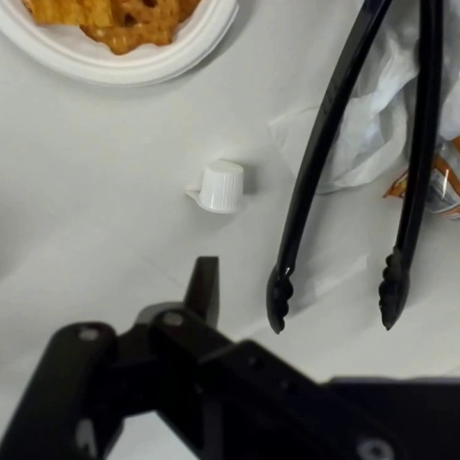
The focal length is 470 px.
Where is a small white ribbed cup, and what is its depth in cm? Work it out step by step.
Pixel: (218, 199)
Edge pixels: (212, 211), (224, 161)
Size in pixels = sqrt((224 - 212)^2 + (211 - 161)^2) = 51 px
Real size ≈ 3.6 cm
Distance = focal length * real size / size in pixels = 470 * 3.6 / 51 = 33.2 cm
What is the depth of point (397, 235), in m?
0.35
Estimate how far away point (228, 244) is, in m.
0.38
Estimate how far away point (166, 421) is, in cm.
11.4
